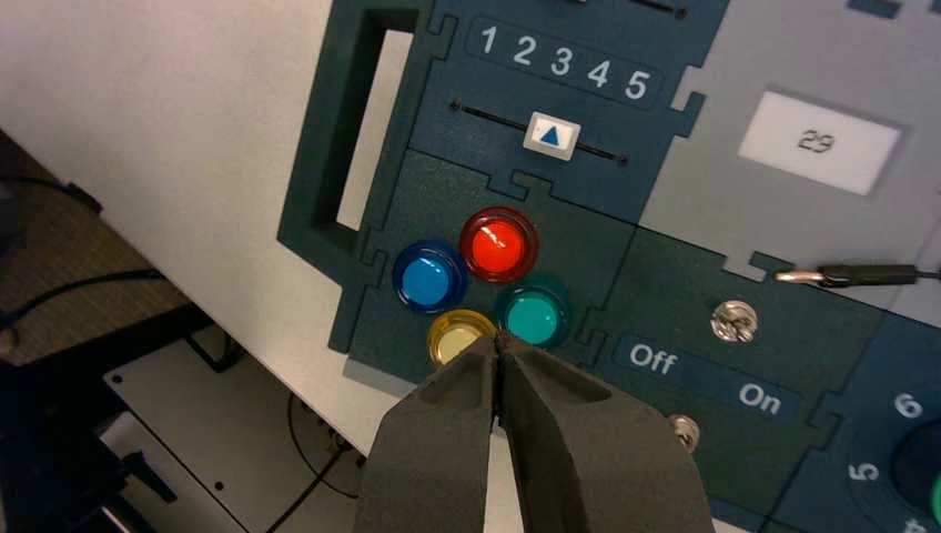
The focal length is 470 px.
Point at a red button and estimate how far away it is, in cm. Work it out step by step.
Position in the image: (499, 243)
Opposite edges: (459, 237), (537, 252)
Size in the image = √((537 − 459)² + (252 − 237)²) = 79 px
Physical size ≈ 3.3 cm
Depth = focal length × physical size / size in the image = 470 × 3.3 / 79 = 19.6 cm
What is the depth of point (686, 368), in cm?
19.7
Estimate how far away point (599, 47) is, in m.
0.180
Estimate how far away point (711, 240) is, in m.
0.187
